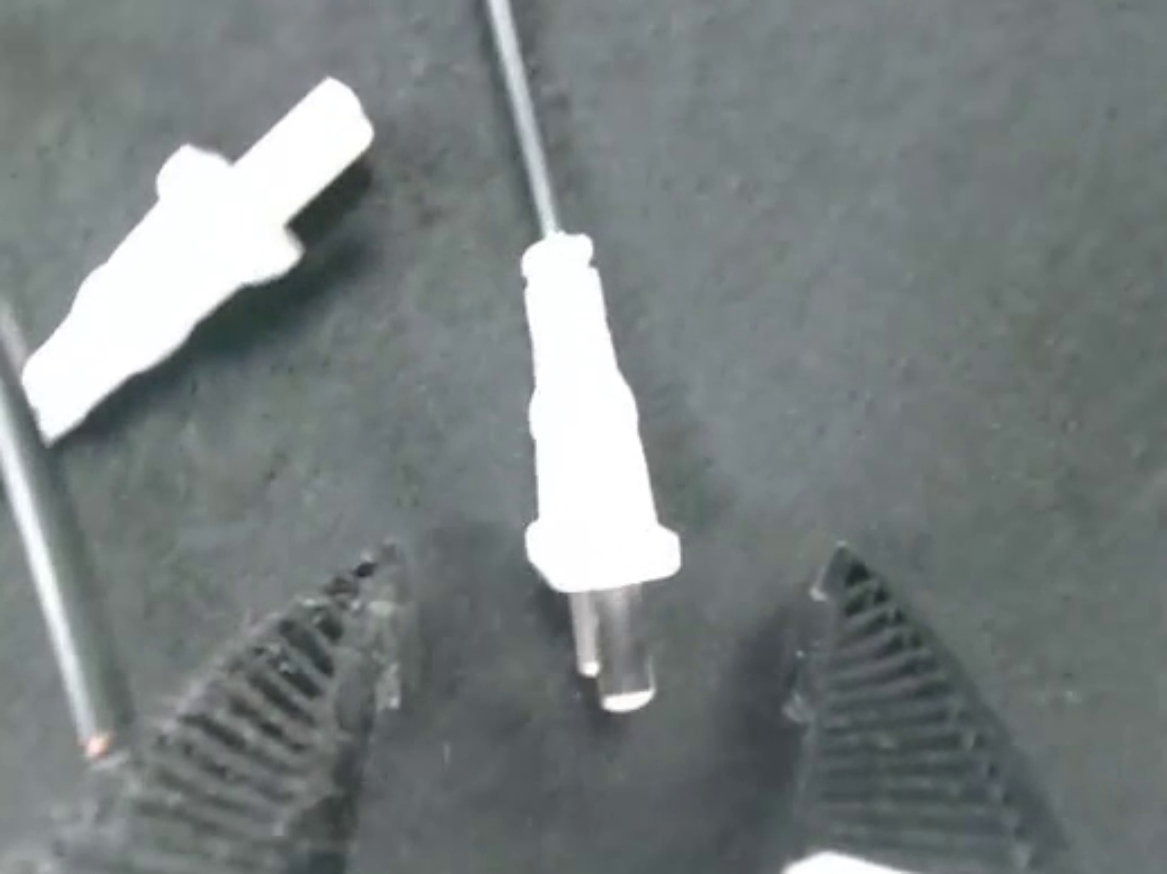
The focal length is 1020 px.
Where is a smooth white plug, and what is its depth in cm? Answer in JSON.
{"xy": [598, 537], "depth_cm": 12.2}
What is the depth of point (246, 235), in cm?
10.9
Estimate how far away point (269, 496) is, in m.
0.129
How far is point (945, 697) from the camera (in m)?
0.098
